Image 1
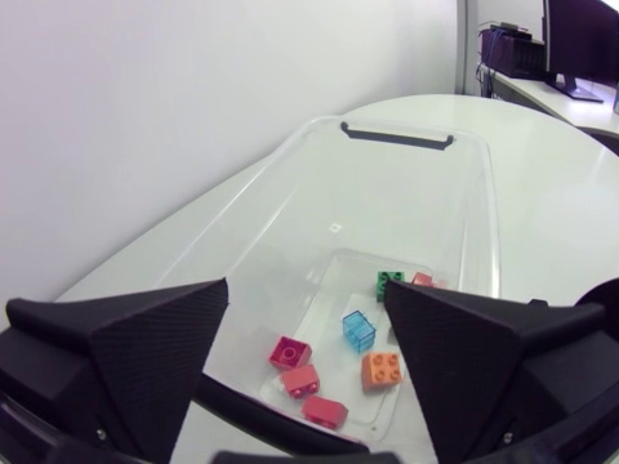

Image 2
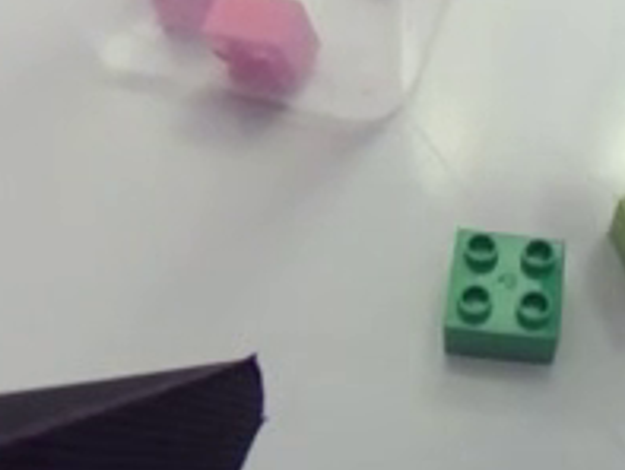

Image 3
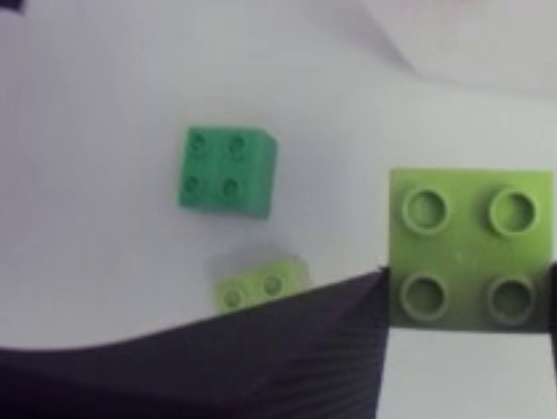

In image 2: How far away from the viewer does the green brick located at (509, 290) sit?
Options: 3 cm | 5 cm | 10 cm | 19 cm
19 cm
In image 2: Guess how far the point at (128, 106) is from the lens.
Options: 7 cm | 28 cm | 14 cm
28 cm
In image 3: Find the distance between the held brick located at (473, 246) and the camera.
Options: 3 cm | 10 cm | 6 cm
10 cm
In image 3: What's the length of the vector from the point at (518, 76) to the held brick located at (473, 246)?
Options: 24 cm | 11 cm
11 cm
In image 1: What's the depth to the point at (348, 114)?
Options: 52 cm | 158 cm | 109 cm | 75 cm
75 cm
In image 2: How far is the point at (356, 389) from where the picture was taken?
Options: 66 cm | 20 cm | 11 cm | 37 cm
20 cm
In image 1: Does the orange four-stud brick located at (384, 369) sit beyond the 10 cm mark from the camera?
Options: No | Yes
Yes
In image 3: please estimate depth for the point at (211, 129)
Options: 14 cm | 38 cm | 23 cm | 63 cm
23 cm
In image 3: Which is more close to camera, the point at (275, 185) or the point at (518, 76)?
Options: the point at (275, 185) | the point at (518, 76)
the point at (518, 76)
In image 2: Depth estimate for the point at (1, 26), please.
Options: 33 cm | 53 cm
33 cm
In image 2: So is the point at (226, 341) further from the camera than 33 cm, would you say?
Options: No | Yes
No
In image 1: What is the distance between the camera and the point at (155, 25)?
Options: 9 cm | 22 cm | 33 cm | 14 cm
33 cm
